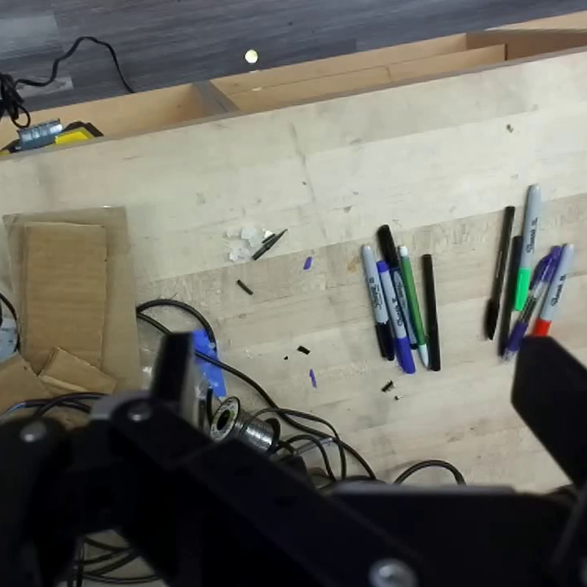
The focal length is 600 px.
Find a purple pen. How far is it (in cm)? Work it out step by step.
Position in the image: (547, 266)
Opposite edges: (509, 359), (554, 247)
Size in the image = sqrt((554 - 509)**2 + (359 - 247)**2) = 121 px
Actual size ~ 13.1 cm
Depth = focal length * actual size / size in the image = 600 * 13.1 / 121 = 65.0 cm
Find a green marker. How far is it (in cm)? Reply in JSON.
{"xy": [406, 259], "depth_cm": 60.3}
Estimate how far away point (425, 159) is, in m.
0.569
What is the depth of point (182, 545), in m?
0.097
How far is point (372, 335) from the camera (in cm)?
63.8
